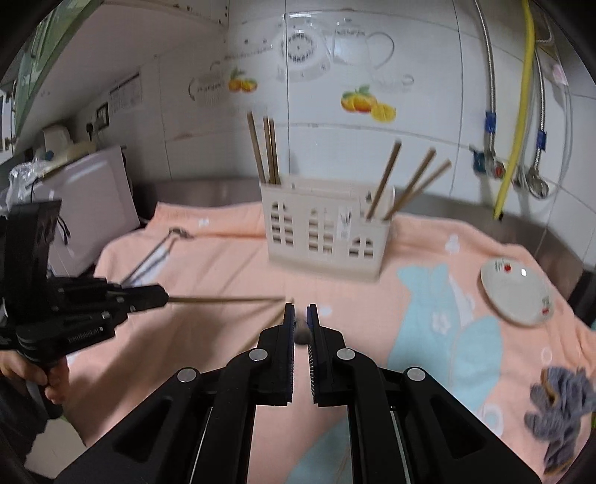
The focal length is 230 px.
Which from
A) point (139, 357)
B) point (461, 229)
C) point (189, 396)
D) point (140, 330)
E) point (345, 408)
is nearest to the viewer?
point (189, 396)

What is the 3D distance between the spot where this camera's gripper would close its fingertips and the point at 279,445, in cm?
14.8

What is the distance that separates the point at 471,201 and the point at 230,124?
526 mm

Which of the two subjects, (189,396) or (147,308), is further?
(147,308)

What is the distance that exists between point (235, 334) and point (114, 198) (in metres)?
0.478

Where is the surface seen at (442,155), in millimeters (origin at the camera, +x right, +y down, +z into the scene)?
(272, -183, 339)

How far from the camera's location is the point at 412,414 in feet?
0.170

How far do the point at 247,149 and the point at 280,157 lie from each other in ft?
0.247

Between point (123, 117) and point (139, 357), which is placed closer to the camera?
point (139, 357)

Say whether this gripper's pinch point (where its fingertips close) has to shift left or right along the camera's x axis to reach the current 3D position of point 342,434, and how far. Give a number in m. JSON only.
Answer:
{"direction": "right", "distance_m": 0.042}

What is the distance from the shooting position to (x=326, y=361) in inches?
3.01

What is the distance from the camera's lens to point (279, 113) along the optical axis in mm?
378

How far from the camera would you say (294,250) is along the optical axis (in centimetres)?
36.2

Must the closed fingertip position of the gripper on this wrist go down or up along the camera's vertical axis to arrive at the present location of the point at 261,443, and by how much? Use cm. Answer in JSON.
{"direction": "down", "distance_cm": 14.4}

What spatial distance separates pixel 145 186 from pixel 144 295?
0.516 metres

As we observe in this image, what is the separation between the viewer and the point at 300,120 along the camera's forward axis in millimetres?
377

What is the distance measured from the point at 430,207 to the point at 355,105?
0.765ft

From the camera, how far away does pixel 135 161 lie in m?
0.513

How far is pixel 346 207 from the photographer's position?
0.292m

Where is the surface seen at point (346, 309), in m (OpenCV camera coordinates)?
(0.069, 0.078, 0.309)

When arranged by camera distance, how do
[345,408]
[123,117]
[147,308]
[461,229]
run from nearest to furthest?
1. [147,308]
2. [345,408]
3. [461,229]
4. [123,117]

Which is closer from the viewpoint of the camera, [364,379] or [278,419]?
[364,379]

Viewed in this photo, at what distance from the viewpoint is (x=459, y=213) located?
0.362 metres

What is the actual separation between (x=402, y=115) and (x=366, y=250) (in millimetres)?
255

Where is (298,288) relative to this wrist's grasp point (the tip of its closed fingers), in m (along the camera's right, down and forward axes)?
(0.001, 0.017, 0.217)

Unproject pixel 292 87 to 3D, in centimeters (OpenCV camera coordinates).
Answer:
(-0.8, -30.6, 34.3)

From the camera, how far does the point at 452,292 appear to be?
319 mm
